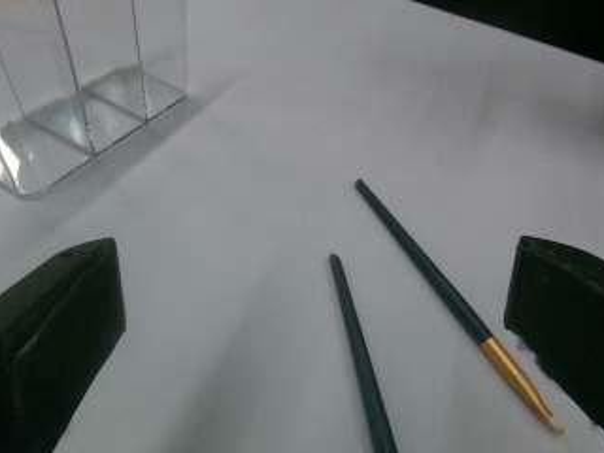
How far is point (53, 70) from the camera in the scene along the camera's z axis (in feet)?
0.564

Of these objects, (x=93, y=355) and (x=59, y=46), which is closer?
(x=93, y=355)

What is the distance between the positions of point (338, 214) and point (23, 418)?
18.4cm

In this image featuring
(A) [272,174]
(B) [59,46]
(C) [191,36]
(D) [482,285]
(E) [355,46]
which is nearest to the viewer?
(B) [59,46]

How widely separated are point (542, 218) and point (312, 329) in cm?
16.5

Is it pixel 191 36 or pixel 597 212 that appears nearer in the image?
pixel 597 212

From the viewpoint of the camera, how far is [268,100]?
0.284 metres

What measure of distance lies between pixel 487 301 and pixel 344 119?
149 mm

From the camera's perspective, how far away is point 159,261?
0.186 meters

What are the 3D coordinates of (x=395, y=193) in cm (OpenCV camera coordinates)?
(5.4, -1.9, 24.5)

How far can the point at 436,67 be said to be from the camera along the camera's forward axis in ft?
1.171

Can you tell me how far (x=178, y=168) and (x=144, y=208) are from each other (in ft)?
0.113

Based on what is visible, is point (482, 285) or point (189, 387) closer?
point (189, 387)

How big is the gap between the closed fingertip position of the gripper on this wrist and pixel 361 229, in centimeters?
11.2

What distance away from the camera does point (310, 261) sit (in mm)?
201

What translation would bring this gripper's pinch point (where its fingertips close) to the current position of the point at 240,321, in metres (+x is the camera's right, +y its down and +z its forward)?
(-0.028, 0.033, 0.060)

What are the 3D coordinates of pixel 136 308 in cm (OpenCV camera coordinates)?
(-7.0, 3.5, 16.9)

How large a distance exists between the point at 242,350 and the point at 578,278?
0.404ft

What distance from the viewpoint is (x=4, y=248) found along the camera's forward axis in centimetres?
17.5

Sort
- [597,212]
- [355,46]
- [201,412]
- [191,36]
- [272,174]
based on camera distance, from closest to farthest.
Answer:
[201,412], [272,174], [597,212], [191,36], [355,46]

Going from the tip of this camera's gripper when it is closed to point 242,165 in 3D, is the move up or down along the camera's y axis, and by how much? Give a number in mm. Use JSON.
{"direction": "up", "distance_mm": 43}

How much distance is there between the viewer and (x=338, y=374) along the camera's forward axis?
167 mm

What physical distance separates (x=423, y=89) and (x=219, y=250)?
0.223 m

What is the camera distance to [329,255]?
20.3cm

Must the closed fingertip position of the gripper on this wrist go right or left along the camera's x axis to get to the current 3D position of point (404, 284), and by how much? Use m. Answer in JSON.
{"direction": "right", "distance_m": 0.048}

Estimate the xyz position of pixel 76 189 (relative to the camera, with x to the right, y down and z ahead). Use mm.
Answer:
(-117, -19, 204)

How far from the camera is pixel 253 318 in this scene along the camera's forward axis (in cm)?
17.6
